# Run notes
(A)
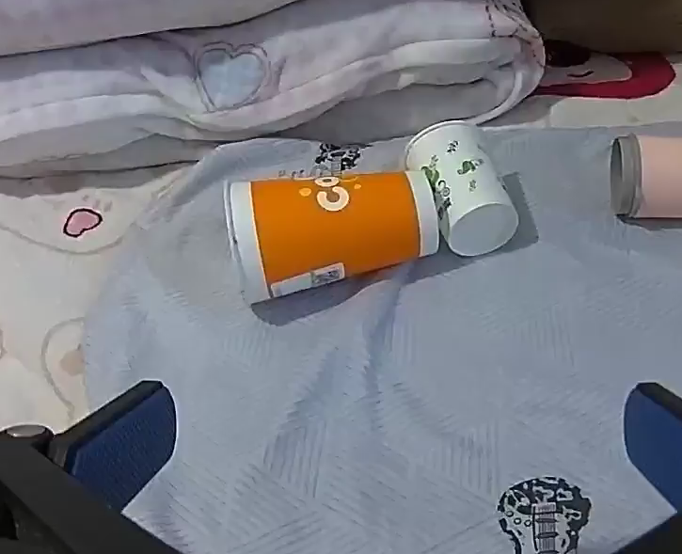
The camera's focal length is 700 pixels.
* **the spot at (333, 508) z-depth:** 14.6 inches
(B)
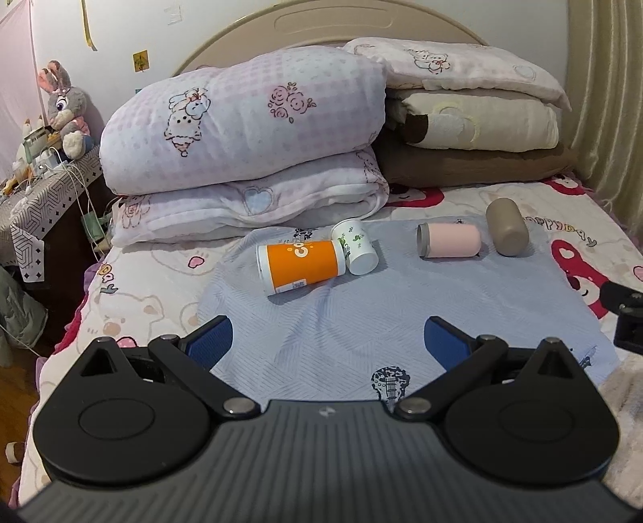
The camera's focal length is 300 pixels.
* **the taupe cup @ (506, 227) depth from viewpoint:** 18.7 inches
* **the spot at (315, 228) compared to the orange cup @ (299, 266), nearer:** the orange cup @ (299, 266)
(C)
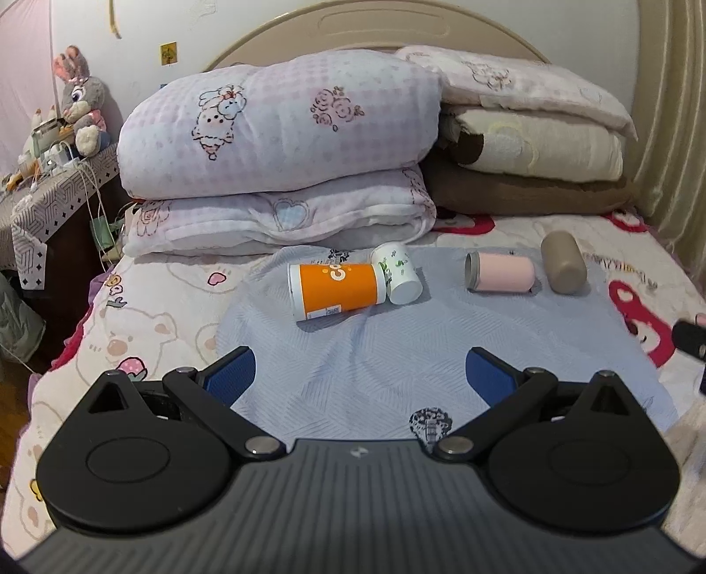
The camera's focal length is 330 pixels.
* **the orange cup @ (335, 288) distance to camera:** 17.8 inches
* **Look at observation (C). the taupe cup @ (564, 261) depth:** 18.6 inches
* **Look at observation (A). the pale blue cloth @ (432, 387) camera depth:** 16.6 inches
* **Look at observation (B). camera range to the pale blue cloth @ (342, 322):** 17.1 inches
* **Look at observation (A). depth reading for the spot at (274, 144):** 23.9 inches
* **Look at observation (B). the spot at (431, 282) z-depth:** 18.8 inches
